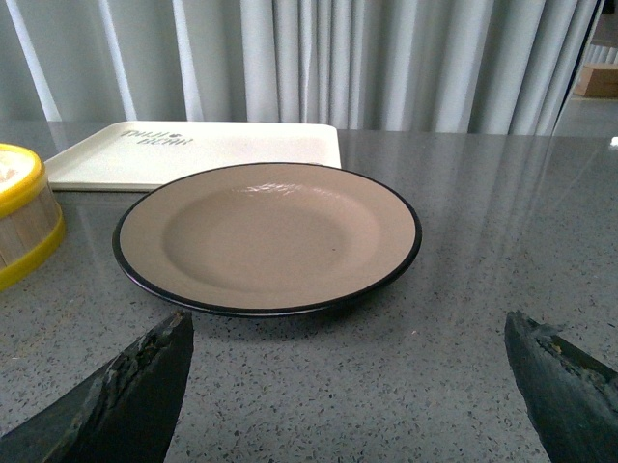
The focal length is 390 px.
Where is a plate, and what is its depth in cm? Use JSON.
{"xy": [266, 236], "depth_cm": 32.7}
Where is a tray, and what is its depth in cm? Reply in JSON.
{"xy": [194, 151], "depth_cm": 57.1}
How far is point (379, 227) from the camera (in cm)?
30.4
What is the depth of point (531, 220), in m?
0.399
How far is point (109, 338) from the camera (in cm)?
24.9
